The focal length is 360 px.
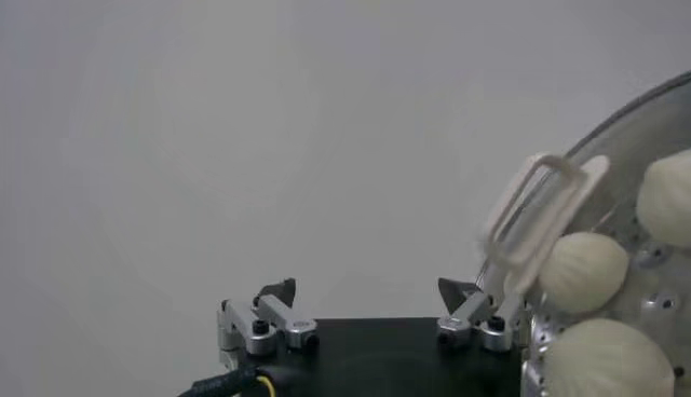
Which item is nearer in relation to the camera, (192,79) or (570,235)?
(570,235)

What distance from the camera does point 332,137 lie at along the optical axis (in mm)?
606

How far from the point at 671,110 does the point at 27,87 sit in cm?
93.0

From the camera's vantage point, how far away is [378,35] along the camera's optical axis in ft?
1.999

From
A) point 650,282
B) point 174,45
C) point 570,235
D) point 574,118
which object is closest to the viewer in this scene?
point 650,282

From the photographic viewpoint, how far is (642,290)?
0.273 meters

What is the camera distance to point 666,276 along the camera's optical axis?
0.859 ft

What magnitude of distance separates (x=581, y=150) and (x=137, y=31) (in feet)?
2.365

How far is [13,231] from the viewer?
2.087 ft

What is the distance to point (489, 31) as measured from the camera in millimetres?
594

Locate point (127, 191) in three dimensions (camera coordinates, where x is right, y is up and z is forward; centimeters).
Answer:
(-39.1, 1.8, 62.3)

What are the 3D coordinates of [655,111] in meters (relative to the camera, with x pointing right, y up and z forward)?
(0.252, 0.074, 0.288)

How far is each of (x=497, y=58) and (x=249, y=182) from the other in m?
0.469

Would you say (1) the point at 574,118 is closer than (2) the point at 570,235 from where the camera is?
No

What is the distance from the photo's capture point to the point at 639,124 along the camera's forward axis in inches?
11.89

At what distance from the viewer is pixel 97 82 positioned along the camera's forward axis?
63.3cm

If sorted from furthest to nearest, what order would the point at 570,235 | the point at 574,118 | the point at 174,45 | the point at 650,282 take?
the point at 174,45, the point at 574,118, the point at 570,235, the point at 650,282

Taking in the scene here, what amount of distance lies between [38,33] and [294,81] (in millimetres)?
485

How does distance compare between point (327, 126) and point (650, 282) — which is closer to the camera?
point (650, 282)

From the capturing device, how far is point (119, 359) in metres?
0.616

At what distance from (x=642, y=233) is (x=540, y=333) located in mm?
130

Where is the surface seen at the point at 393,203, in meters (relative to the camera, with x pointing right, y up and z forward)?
(0.074, -0.002, 0.593)

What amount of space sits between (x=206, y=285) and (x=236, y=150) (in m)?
0.238
